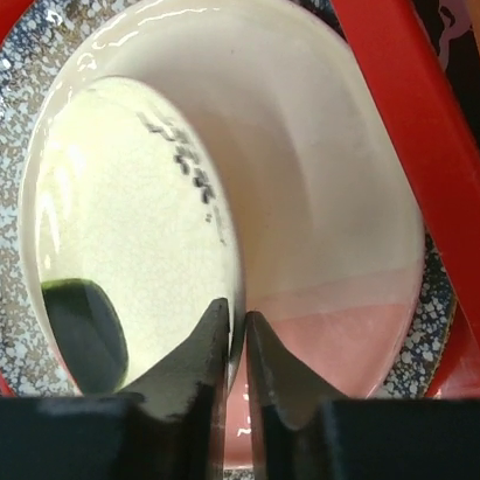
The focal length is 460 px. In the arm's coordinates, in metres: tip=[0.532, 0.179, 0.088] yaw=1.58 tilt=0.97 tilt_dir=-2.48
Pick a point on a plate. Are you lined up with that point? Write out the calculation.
Plate: at (76, 6)
Spot straight below the gripper: (235, 321)
Offset right in the image ≈ -0.125 m
Offset up in the image ≈ 0.133 m
Image right, in the arm's axes = (cos(yaw), sin(yaw)) = (cos(1.58), sin(1.58)) = (-0.009, 1.000)
Image up, in the arm's axes = (-sin(yaw), cos(yaw)) = (-1.000, -0.009)
Move = offset right × image right + offset up × image up = -0.125 × (-0.009, 1.000) + 0.133 × (-1.000, -0.009) = (-0.132, -0.126) m
Target = tip + move = (0.532, 0.179) + (-0.132, -0.126) = (0.400, 0.053) m
Length of the move = √((-0.132)² + (-0.126)²) = 0.182 m
Lined up (within 0.02 m)? 0.182 ≥ 0.02, so no
